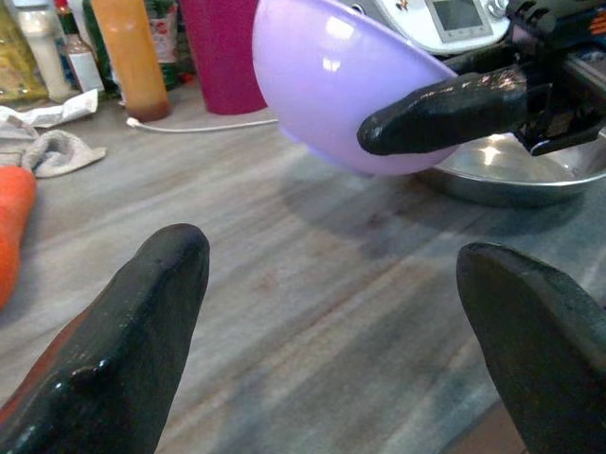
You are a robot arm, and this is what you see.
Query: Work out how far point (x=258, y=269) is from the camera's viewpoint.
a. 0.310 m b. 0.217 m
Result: b. 0.217 m
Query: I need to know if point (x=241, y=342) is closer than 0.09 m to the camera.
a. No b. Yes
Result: a. No
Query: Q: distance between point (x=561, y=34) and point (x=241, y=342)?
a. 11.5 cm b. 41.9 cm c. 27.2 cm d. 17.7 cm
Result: d. 17.7 cm
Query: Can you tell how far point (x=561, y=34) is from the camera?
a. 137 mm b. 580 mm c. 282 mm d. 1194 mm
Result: a. 137 mm
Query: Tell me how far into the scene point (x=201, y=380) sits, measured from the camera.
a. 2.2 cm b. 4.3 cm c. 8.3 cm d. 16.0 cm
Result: d. 16.0 cm
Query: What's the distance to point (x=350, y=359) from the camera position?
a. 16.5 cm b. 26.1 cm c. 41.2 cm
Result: a. 16.5 cm
